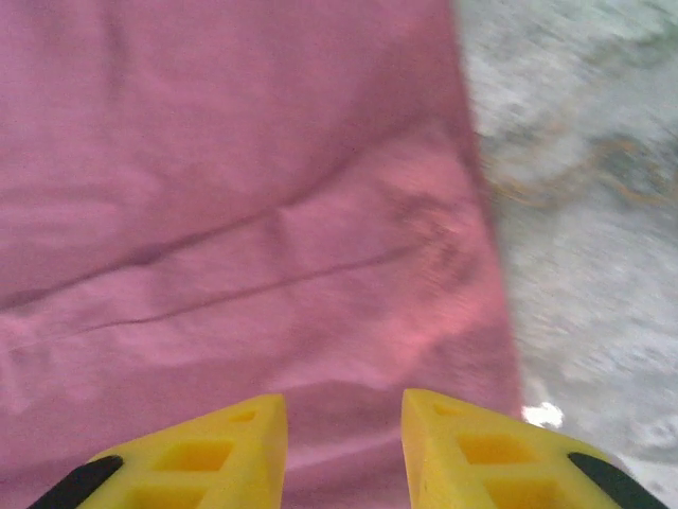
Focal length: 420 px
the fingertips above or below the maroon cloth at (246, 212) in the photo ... Below.
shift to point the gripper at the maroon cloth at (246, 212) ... Left by 1.4 inches, up by 0.8 inches.
